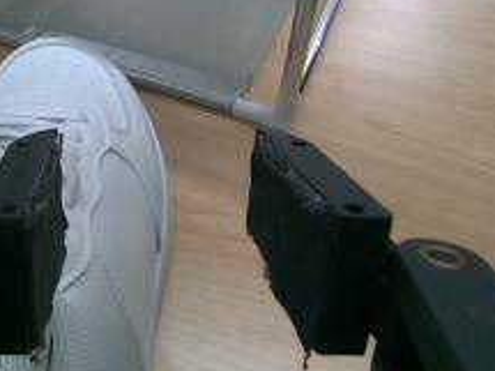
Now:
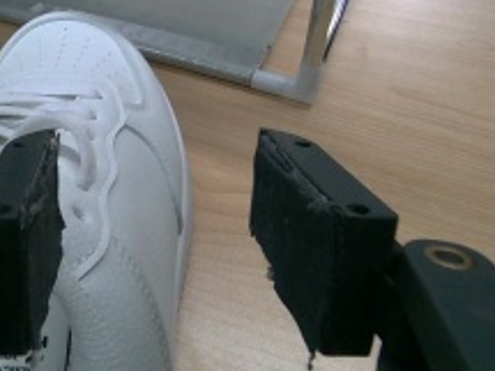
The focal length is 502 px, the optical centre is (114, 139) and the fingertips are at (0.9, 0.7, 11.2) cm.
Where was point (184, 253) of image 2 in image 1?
[162, 271]
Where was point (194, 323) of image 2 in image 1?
[170, 339]
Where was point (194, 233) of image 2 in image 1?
[172, 252]
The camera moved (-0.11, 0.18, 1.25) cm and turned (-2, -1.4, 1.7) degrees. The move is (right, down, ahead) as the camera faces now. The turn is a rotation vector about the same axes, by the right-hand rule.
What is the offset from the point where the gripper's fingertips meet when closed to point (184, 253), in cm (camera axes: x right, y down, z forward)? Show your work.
In image 1: (162, 271)
Lens distortion: small
Without the rotation = (162, 271) rotated by (2, 1.4, -1.7) degrees = (178, 251)
Disparity in x = 178 - 184 = -6 px, too small to triangulate
Estimated depth ≈ 21.3 cm
Right of the camera = (x - centre x) * depth / focal length = (184 - 114) * 21.3 / 502 = 3.0 cm
Down from the camera = (y - centre y) * depth / focal length = (253 - 139) * 21.3 / 502 = 4.8 cm
Offset = (right, down, depth) - fingertips = (3.0, 4.8, 21.3) - (0.9, 0.7, 11.2) = (2.1, 4.1, 10.1) cm
If I closed now, would that point be between the fingertips? no
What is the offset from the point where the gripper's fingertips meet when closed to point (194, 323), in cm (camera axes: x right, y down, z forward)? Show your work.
In image 1: (170, 339)
Lens distortion: small
Without the rotation = (170, 339) rotated by (2, 1.4, -1.7) degrees = (187, 318)
Disparity in x = 187 - 194 = -7 px, too small to triangulate
Estimated depth ≈ 20.8 cm
Right of the camera = (x - centre x) * depth / focal length = (194 - 114) * 20.8 / 502 = 3.3 cm
Down from the camera = (y - centre y) * depth / focal length = (323 - 139) * 20.8 / 502 = 7.6 cm
Offset = (right, down, depth) - fingertips = (3.3, 7.6, 20.8) - (0.9, 0.7, 11.2) = (2.4, 6.9, 9.6) cm
If I closed now, would that point be between the fingertips? no
